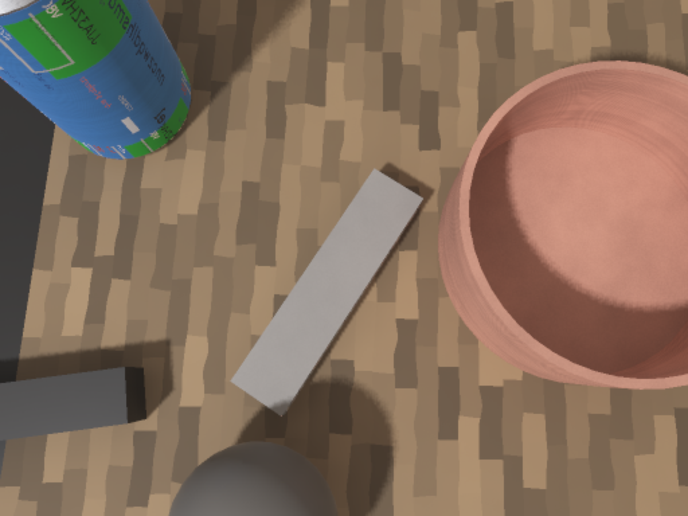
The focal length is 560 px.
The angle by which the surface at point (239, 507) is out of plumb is 64°.
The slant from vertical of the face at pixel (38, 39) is 0°.
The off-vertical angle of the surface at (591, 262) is 90°.
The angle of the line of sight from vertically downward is 12°.
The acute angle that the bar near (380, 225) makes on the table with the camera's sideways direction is 57°.
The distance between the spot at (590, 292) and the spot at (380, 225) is 4.1 inches.
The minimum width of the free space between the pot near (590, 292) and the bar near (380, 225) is 0.4 inches.
